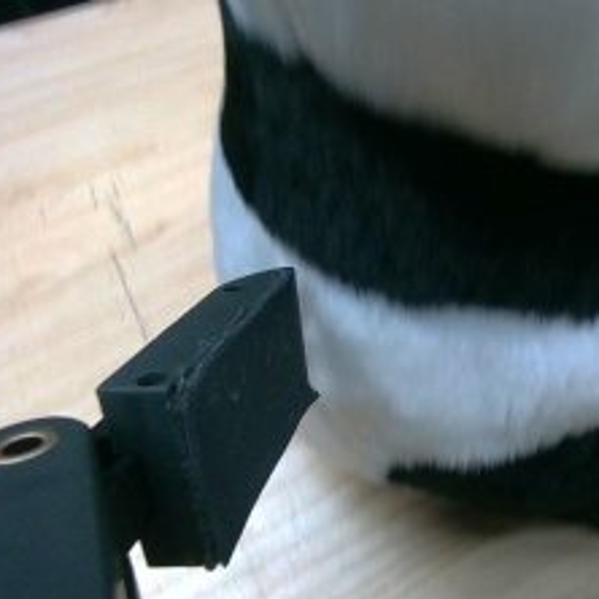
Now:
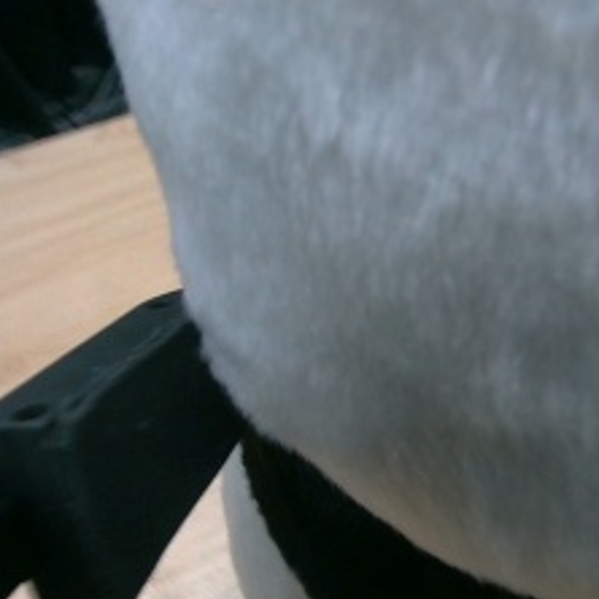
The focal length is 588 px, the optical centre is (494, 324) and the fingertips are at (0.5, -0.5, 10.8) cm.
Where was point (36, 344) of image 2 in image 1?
[45, 176]
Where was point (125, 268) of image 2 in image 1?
[129, 116]
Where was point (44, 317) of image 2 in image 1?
[53, 154]
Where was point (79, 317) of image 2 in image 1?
[85, 153]
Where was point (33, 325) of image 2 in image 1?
[43, 160]
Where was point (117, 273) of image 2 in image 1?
[122, 121]
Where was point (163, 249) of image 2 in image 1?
[167, 101]
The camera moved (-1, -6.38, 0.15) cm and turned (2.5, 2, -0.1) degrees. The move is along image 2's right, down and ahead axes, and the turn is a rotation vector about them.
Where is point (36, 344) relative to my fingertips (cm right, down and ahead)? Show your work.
Same point in image 1: (45, 176)
Lens distortion: small
With the camera's turn undone = (45, 176) rotated by (-2.5, -2, 0.1) degrees = (17, 198)
Parallax in y = 198 − 344 = -146 px
Pixels from centre = 198 − 324 = -126 px
Depth = (focal length × move down − pixels from centre × move ahead) ÷ parallax = (588 × (-6.38) − (-126) × 0.15) ÷ (-146) = (-3751.44 − (-18.9)) ÷ (-146) = -3732.54 ÷ (-146) = 25.6 cm
Right of the camera ≈ -20.2 cm
Down from the camera ≈ 0.9 cm
Offset = (right, down, depth) − fingertips = (-20.2, 0.9, 25.6) − (0.5, -0.5, 10.8) = (-20.7, 1.4, 14.8) cm
Would the fingertips close on that exact spot? no
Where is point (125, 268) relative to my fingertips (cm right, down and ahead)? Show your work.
Same point in image 1: (129, 116)
Lens distortion: small
With the camera's turn undone = (129, 116) rotated by (-2.5, -2, 0.1) degrees = (106, 139)
Parallax in y = 139 − 268 = -129 px
Pixels from centre = 139 − 324 = -185 px
Depth = (focal length × move down − pixels from centre × move ahead) ÷ parallax = (588 × (-6.38) − (-185) × 0.15) ÷ (-129) = (-3751.44 − (-27.75)) ÷ (-129) = -3723.69 ÷ (-129) = 28.9 cm
Right of the camera = (x − centre x) × depth ÷ focal length = (125 − 494) × 28.9 ÷ 588 = -18.1 cm
Down from the camera = (y − centre y) × depth ÷ focal length = (268 − 324) × 28.9 ÷ 588 = -2.8 cm
Offset = (right, down, depth) − fingertips = (-18.1, -2.8, 28.9) − (0.5, -0.5, 10.8) = (-18.6, -2.3, 18.1) cm
Would the fingertips close on that exact spot? no
